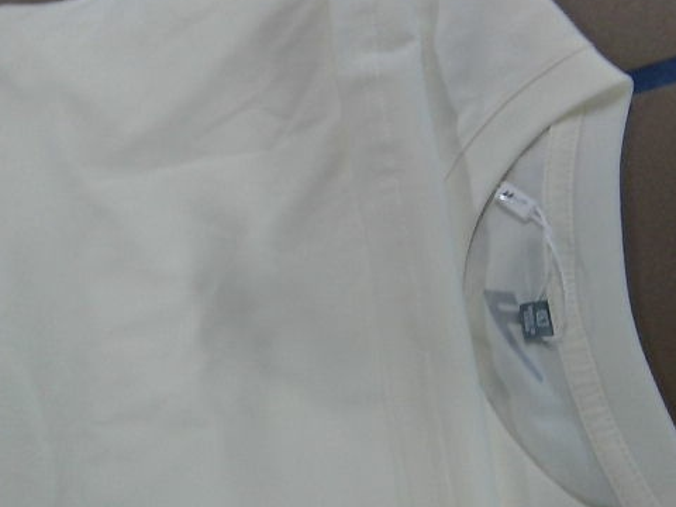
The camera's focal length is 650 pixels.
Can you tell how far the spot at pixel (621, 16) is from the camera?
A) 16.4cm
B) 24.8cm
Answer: B
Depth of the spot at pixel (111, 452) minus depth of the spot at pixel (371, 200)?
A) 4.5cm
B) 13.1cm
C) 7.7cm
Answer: A
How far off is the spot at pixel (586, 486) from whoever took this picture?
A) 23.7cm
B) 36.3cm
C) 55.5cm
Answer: A
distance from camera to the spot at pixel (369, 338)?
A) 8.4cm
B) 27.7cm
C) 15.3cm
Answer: B
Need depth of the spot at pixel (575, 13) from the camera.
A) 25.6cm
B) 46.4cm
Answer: A
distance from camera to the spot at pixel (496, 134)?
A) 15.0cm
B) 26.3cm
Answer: B
